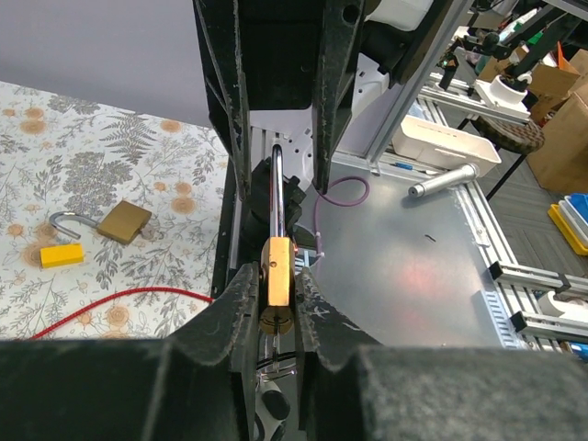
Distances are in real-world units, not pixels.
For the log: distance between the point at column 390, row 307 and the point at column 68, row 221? 51.7 cm
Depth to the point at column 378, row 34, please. 51.7 cm
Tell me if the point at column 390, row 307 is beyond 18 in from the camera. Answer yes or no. yes
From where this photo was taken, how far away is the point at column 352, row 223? 75.6 cm
